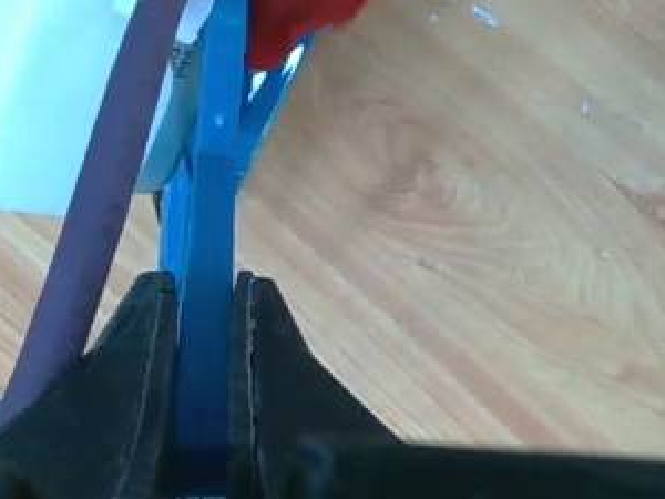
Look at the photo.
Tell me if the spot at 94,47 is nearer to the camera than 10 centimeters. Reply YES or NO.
NO
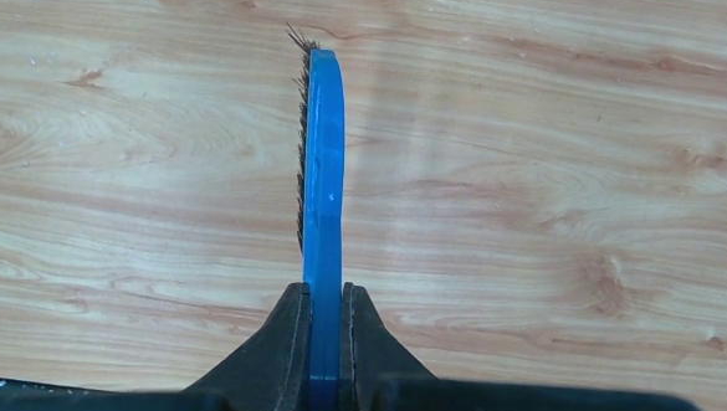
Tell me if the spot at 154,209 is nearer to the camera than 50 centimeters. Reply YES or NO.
YES
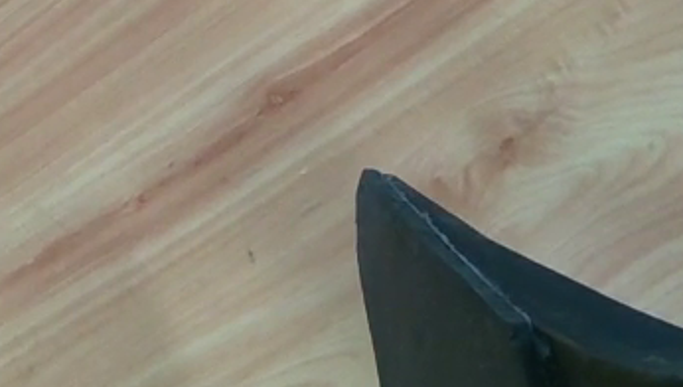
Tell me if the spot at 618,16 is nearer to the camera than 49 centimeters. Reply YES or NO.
YES
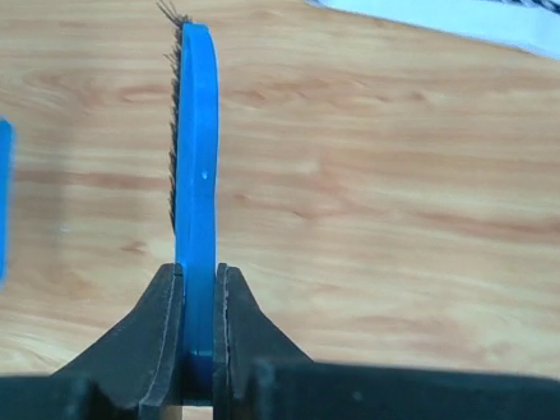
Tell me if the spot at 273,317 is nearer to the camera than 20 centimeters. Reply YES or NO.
NO
